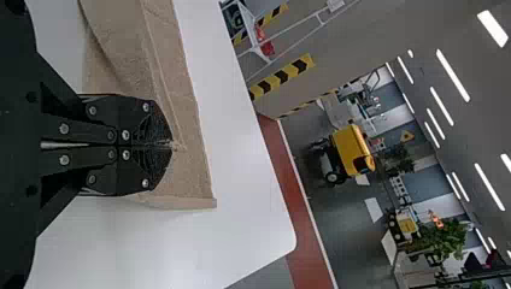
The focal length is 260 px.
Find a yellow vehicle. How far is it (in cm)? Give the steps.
Pixel: (346, 159)
Opposite edges: (333, 133), (353, 176)
Size in pixels = sqrt((353 - 333)^2 + (176 - 133)^2) = 47 px
Actual size: about 71.9 cm
Distance = focal length * actual size / size in pixels = 260 * 71.9 / 47 = 397.7 cm
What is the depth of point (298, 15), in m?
2.378
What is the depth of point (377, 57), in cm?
248.5
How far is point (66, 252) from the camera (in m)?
0.246
